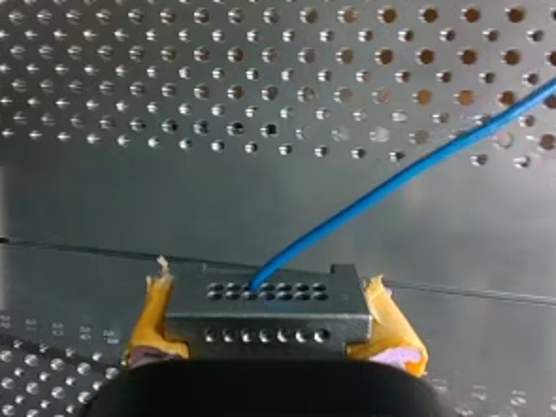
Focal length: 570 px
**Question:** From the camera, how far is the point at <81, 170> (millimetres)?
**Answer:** About 346 mm from the camera.

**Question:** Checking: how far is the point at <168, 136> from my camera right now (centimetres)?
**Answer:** It's about 32.9 cm away.

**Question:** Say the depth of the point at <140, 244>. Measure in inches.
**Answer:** 13.5 in, roughly.

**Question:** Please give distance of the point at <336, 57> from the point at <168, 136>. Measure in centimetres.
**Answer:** I'd say 10.5 cm.

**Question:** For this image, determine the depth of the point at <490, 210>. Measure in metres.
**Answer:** About 0.294 m.

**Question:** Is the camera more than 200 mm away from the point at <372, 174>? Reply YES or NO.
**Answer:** YES

